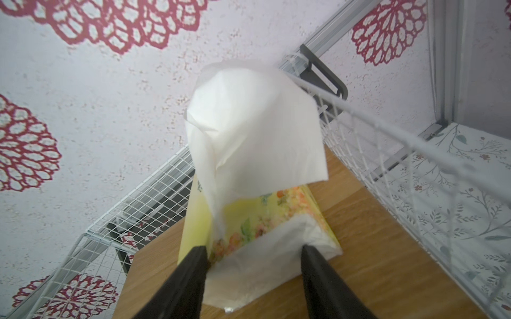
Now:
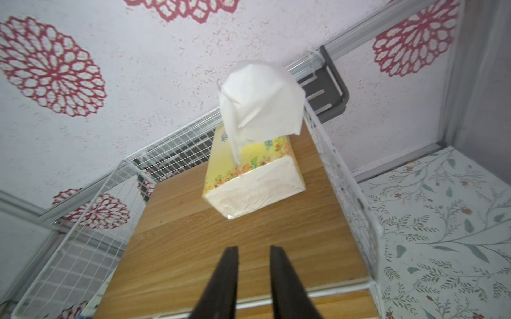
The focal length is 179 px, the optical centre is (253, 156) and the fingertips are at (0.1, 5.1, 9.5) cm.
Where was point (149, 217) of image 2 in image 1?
[124, 312]
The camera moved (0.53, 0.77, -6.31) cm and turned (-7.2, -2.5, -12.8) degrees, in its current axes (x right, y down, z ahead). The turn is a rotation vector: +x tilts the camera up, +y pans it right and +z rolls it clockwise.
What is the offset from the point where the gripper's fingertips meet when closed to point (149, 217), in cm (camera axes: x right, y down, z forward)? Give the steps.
Match in image 1: (124, 312)
Lens distortion: small, but non-square pixels can throw off triangulation
Depth ≈ 28.7 cm
Right of the camera ≈ -16.7 cm
Down from the camera ≈ 9.2 cm
Offset = (right, down, depth) - fingertips = (-16.7, 9.2, 28.7) - (0.1, 5.1, 9.5) = (-16.8, 4.1, 19.2) cm
Between the fingers? no
